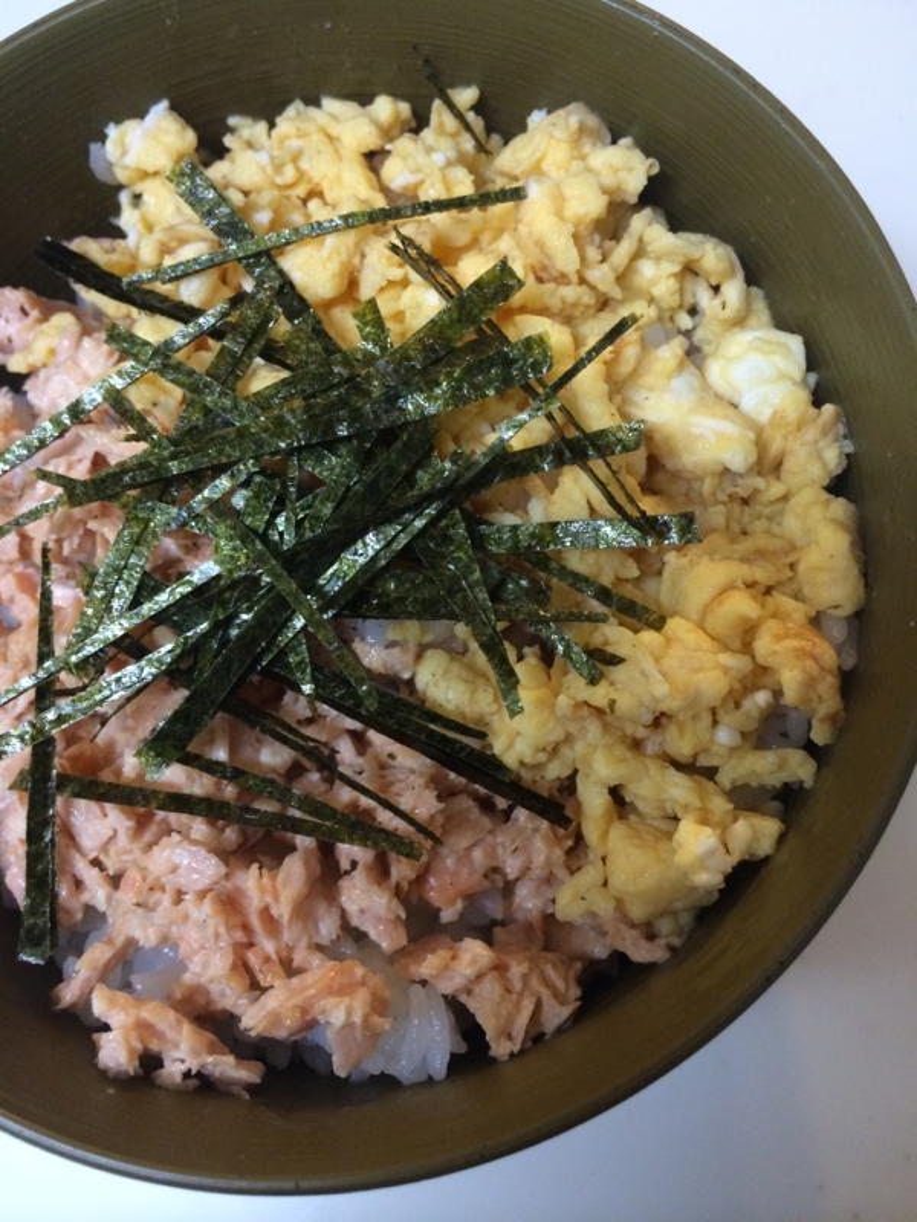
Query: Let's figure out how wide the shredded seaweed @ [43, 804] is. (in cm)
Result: 0.3 centimetres.
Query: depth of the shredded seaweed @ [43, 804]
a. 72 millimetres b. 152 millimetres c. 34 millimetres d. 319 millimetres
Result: b
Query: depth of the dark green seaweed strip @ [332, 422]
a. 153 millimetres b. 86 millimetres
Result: a
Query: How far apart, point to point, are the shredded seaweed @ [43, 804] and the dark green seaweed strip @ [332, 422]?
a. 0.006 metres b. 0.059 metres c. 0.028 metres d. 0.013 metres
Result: b
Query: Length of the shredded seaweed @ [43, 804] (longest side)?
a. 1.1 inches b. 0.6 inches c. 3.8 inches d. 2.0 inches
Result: d
